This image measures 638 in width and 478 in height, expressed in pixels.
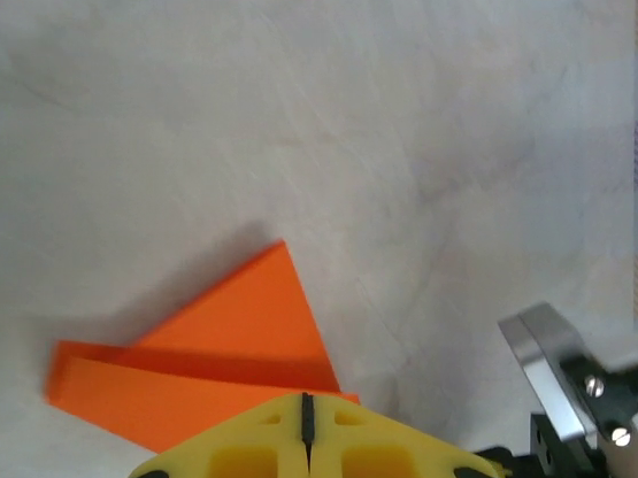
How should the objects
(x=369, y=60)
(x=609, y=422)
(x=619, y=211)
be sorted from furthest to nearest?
1. (x=619, y=211)
2. (x=369, y=60)
3. (x=609, y=422)

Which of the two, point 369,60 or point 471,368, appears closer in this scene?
point 369,60

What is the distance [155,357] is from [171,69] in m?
0.085

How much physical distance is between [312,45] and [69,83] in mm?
92

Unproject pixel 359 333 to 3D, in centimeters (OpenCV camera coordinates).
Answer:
(1.7, 4.1, 19.5)

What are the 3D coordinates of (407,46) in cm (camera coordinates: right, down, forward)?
(4.2, -9.2, 21.8)

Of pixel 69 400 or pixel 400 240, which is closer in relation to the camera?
pixel 69 400

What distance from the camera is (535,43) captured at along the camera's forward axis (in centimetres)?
33.0

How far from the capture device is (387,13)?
207 mm

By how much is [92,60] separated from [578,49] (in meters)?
0.416

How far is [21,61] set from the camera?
0.348 feet

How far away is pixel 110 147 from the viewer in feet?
0.397

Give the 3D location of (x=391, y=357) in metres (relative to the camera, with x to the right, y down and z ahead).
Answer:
(0.034, 0.056, 0.211)

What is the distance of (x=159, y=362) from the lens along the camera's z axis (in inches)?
4.99

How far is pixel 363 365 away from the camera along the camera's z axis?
0.648 ft

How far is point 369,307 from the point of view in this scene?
20.0cm

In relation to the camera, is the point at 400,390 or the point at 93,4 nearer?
the point at 93,4

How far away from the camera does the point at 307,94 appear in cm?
17.2

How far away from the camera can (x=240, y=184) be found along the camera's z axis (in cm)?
15.1

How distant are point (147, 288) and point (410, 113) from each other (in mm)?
151

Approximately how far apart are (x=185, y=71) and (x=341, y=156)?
72 mm

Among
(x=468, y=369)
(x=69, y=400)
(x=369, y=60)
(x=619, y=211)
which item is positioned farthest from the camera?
(x=619, y=211)
